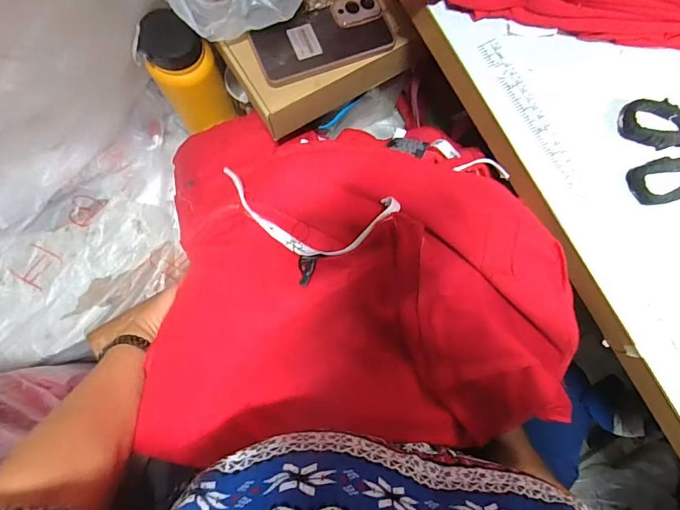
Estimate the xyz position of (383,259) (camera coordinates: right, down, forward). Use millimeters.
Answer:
(36, 4, 324)

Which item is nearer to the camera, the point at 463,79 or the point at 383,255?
the point at 383,255

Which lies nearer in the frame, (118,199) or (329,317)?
(329,317)

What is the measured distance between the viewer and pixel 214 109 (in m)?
0.64

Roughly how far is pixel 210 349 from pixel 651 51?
0.52 m

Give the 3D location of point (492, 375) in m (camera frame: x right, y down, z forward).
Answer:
(0.141, 0.110, 0.354)

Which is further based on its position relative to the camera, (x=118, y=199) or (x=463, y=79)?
(x=118, y=199)

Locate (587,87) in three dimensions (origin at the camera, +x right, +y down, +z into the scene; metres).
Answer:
(0.245, -0.165, 0.373)

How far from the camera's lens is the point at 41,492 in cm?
29.4

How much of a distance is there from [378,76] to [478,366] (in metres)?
0.39

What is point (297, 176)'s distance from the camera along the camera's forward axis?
37.3cm

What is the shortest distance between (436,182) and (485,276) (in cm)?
9.0

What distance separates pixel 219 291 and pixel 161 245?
35.6cm

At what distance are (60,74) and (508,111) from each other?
0.57 m

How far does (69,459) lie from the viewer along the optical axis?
1.057ft

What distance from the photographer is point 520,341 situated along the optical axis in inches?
13.60

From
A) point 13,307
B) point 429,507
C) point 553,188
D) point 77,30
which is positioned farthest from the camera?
point 13,307

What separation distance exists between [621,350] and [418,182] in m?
0.25

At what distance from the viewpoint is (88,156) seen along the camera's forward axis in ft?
2.31

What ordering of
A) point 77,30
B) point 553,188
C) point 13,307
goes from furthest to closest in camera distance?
point 13,307 → point 77,30 → point 553,188

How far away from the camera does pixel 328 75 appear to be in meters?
0.48

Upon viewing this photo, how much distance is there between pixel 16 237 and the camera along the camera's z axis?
69.0cm

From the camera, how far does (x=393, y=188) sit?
0.34m
